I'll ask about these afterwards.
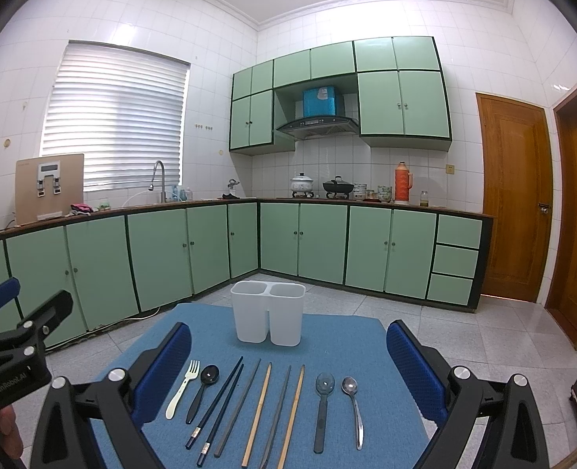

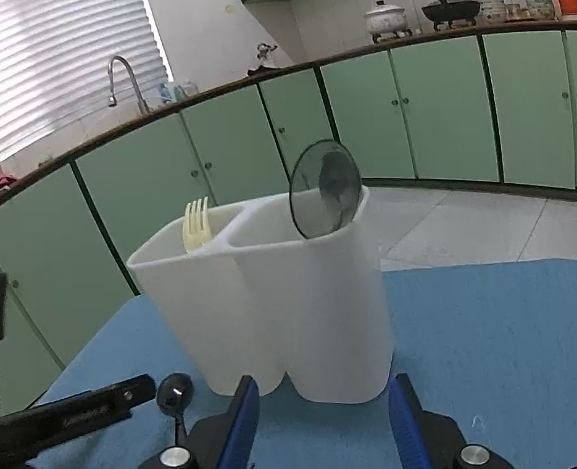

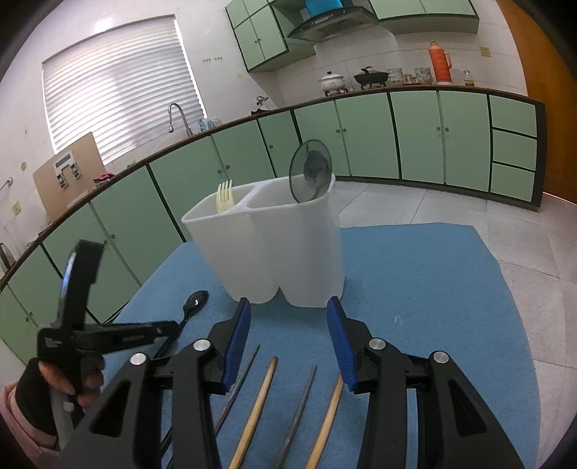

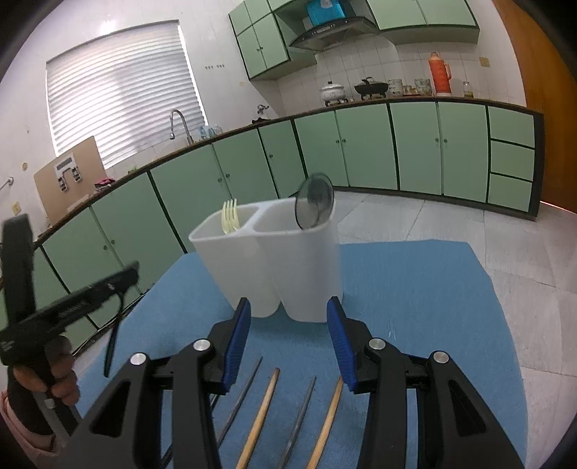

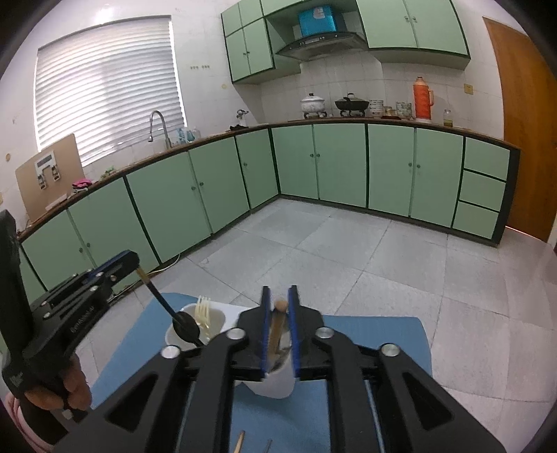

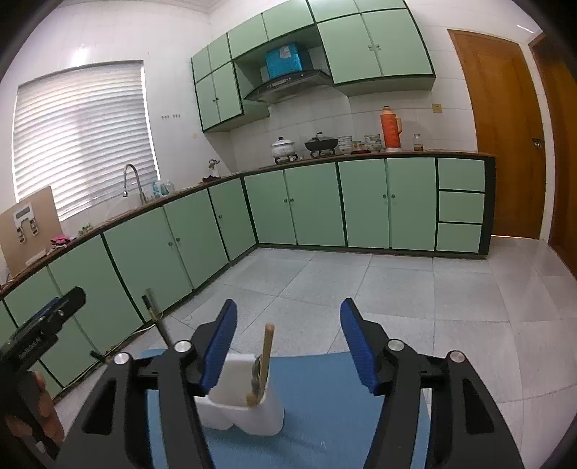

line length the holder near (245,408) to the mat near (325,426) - 14 centimetres
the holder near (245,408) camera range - 18 centimetres
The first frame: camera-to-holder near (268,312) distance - 47 centimetres
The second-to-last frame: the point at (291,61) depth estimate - 163 centimetres
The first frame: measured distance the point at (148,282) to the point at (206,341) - 124 centimetres
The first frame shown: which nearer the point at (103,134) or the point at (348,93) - The point at (103,134)
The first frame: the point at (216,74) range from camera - 231 centimetres
